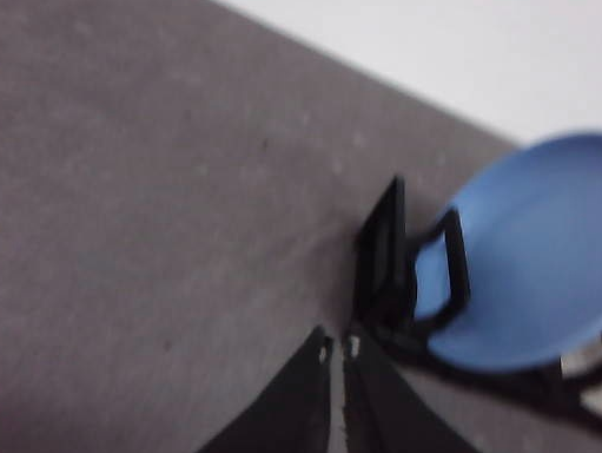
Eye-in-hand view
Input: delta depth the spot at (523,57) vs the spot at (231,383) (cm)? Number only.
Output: 36.5
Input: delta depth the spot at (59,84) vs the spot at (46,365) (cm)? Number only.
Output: 17.6
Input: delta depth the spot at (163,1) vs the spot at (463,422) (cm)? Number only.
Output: 29.7
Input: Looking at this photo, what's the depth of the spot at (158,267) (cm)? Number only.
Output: 38.1
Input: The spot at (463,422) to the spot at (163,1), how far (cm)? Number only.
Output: 59.2
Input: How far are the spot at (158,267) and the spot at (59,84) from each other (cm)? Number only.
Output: 21.3
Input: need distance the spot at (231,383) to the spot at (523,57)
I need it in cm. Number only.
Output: 59.8
